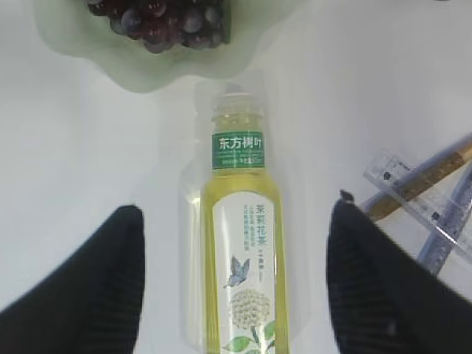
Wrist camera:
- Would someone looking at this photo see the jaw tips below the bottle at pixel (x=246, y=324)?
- No.
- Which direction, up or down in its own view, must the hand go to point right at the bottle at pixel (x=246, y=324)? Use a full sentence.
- As shown by the wrist cam, the gripper reaches the bottle in aim by moving down.
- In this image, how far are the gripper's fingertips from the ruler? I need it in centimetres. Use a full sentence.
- The straight-line distance between the gripper tips and the ruler is 34.2 centimeters.
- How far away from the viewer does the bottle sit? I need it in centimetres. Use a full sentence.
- Judging by eye, the bottle is 36.1 centimeters from the camera.
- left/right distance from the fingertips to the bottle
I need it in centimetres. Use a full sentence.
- Taken left-right from the claw, the bottle is located 1.0 centimeters right.
